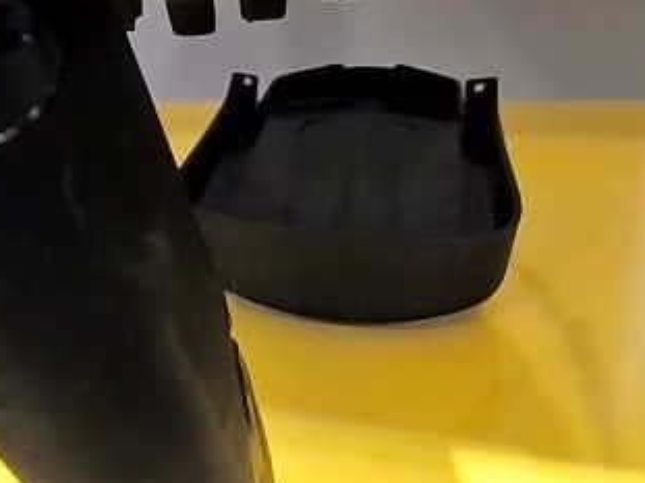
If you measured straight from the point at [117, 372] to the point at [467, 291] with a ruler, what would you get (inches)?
7.2 inches
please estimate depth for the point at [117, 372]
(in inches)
2.4 inches
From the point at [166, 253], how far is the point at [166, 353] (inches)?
0.4 inches
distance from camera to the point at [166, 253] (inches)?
2.5 inches
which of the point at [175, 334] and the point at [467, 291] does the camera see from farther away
the point at [467, 291]
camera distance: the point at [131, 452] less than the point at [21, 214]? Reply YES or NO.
NO
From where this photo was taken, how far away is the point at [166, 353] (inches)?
2.6 inches
